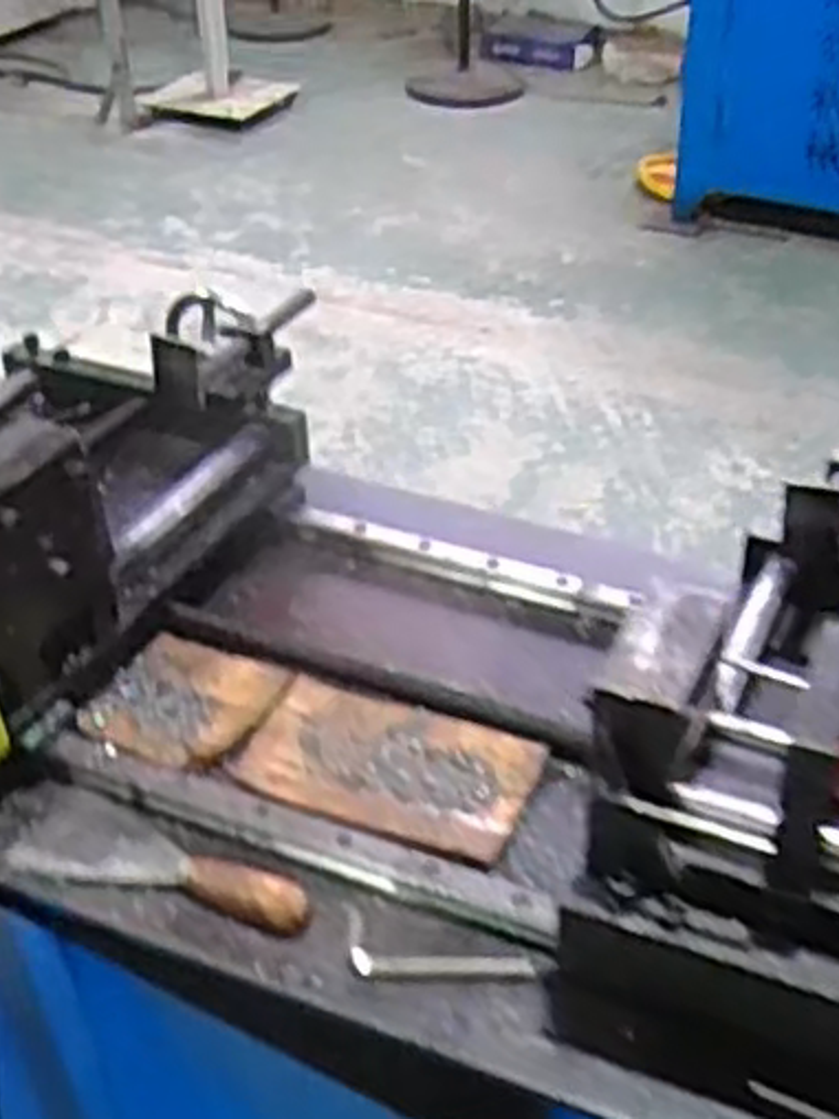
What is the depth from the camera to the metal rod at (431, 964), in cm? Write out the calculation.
Opposite edges: (348, 960), (537, 974)
Actual size across the view: about 11.1 cm
Apparent size = sqrt((537 - 348)^2 + (974 - 960)^2) = 190 px
Focal length: about 1350 px
Distance from the camera = focal length * actual size / apparent size = 1350 * 11.1 / 190 = 78.9 cm
